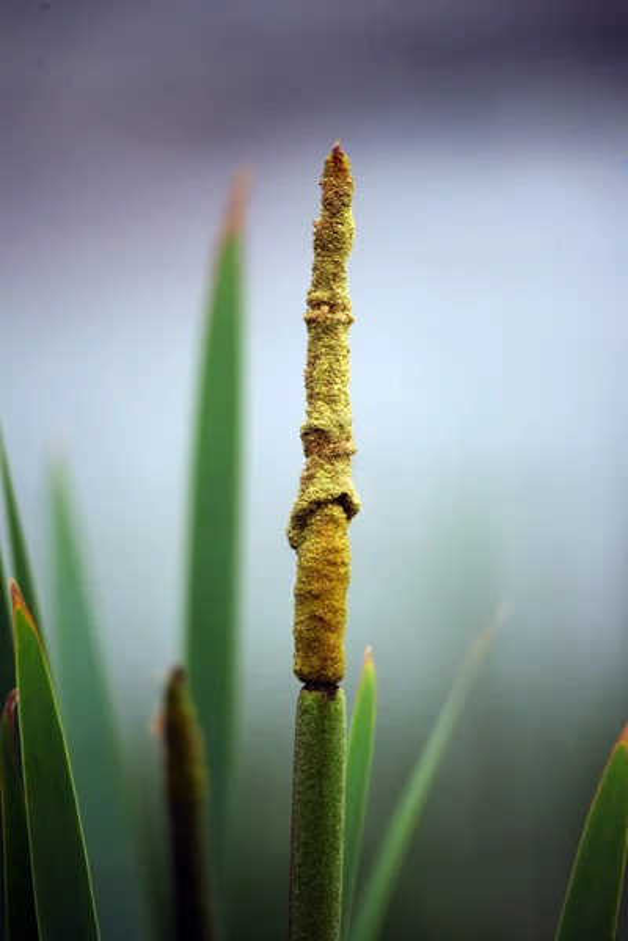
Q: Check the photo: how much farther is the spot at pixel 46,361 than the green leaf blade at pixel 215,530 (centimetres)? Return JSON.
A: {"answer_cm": 8.7}
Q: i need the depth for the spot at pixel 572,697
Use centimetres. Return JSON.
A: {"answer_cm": 46.8}
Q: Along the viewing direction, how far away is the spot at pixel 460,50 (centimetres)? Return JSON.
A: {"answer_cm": 44.7}
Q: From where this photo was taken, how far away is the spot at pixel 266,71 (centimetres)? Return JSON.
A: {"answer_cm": 44.7}
